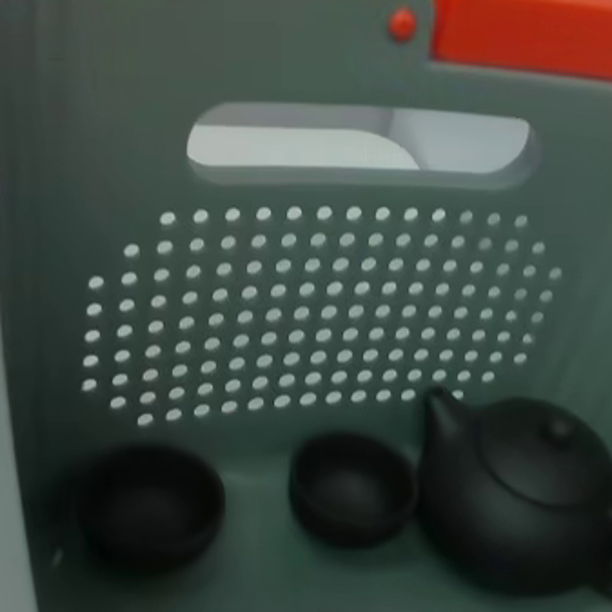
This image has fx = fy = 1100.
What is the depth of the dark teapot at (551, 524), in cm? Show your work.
Actual size ≈ 6.8 cm
Edge pixels: (545, 594), (563, 411)
Apparent size = √((563 − 545)² + (594 − 411)²) = 184 px
Depth = focal length × actual size ÷ apparent size = 1100 × 6.8 ÷ 184 = 40.7 cm
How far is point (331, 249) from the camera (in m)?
0.365
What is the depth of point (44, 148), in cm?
28.8
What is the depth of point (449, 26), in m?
0.325
